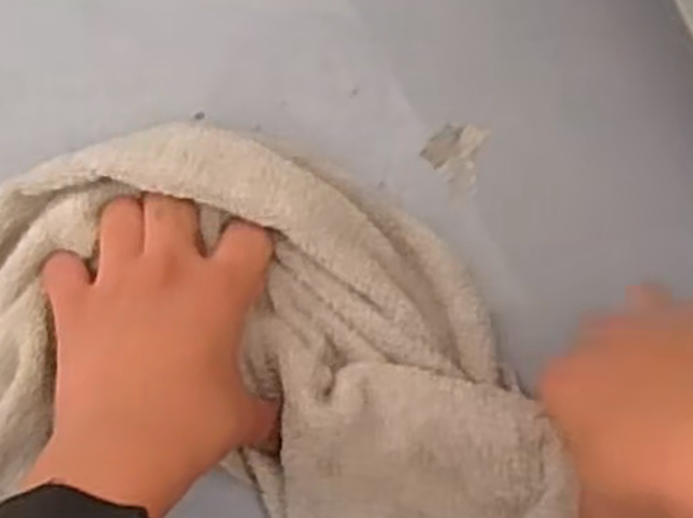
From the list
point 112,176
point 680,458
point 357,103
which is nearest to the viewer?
point 680,458

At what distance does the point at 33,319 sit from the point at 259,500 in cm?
13.9

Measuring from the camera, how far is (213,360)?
45.8cm

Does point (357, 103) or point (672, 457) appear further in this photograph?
point (357, 103)

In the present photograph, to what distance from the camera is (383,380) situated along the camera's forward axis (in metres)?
0.514

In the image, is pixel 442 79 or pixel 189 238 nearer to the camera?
pixel 189 238

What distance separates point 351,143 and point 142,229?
0.112m

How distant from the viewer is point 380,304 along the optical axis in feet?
1.666

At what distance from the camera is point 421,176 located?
0.538 meters

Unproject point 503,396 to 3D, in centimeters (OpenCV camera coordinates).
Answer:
(7.3, 6.4, 50.2)

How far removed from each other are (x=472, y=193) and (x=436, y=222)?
0.075 feet

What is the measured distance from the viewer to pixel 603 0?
539mm

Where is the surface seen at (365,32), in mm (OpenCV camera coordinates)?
(9, -110, 534)

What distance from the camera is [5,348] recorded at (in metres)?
0.478

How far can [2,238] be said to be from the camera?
0.495m

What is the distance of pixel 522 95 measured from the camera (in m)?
0.543

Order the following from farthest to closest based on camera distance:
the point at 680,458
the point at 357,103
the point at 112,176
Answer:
the point at 357,103, the point at 112,176, the point at 680,458

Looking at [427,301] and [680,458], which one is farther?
[427,301]

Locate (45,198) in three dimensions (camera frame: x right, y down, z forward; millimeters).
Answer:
(-139, -28, 500)

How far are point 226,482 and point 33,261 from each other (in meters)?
0.139

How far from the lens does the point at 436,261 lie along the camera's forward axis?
0.518 metres

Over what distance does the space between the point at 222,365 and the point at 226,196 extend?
0.255 feet

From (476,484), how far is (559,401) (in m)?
0.089
